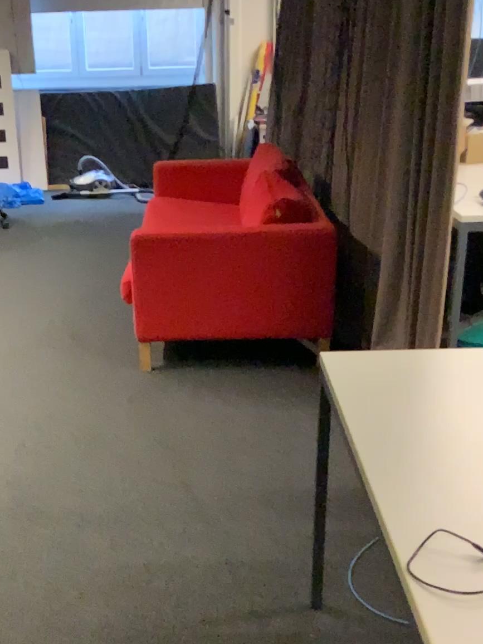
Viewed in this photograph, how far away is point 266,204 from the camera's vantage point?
4321 millimetres

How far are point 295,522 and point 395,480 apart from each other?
4.21ft

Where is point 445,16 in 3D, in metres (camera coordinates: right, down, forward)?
(0.65, -0.97, 2.97)

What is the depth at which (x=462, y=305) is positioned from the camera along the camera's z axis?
420 centimetres

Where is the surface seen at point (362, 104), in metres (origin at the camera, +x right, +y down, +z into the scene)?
(0.51, -0.92, 3.88)

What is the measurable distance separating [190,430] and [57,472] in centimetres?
57

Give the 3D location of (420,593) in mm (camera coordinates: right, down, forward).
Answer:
(249, 376, 1223)

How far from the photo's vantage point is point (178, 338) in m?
3.98

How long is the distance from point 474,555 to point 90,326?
352cm

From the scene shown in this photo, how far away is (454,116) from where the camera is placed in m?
3.08

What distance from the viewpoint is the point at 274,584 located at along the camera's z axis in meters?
2.44

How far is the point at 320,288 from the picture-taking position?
3.95 meters

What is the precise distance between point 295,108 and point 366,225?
2.39 ft

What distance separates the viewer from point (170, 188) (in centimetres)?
483

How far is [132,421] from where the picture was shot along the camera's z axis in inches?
136

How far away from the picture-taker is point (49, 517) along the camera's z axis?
2.76 m
